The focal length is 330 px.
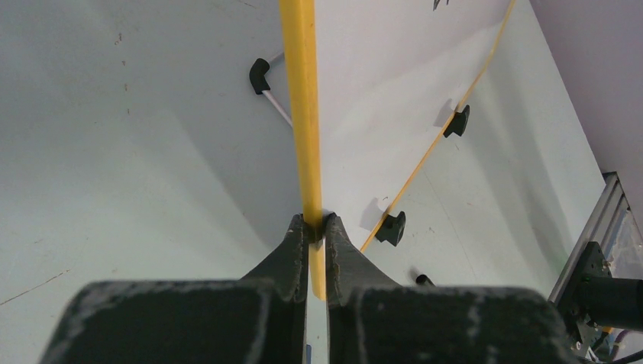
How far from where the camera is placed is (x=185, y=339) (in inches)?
1.22

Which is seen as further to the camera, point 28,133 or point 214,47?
point 214,47

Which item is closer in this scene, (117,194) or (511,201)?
(117,194)

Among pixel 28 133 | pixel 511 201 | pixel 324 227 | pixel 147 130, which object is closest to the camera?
pixel 324 227

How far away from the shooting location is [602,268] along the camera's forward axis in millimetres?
484

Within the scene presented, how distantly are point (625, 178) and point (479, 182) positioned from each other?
454mm

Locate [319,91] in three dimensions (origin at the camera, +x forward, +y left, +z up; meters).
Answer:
(0.090, 0.001, 0.025)

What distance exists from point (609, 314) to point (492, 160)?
0.818 feet

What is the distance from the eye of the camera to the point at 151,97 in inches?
7.94

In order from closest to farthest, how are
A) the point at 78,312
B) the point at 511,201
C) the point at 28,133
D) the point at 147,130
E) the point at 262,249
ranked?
the point at 78,312 < the point at 28,133 < the point at 147,130 < the point at 262,249 < the point at 511,201

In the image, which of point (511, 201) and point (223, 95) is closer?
point (223, 95)

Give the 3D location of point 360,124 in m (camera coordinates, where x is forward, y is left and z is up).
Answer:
(0.128, -0.015, 0.022)

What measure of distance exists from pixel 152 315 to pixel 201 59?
0.730 feet

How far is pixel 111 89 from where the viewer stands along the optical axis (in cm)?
19.1

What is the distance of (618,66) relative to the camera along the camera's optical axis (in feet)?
1.757

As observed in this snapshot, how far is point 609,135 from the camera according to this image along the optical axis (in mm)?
589

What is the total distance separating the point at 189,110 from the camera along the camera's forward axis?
0.213 m

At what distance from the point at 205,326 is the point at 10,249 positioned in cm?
18.6

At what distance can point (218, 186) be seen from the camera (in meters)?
0.214

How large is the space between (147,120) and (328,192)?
0.442 feet

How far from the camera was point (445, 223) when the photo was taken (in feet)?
1.075

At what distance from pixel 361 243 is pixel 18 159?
0.642ft

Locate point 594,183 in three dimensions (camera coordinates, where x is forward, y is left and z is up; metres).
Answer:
(0.563, -0.476, -0.003)
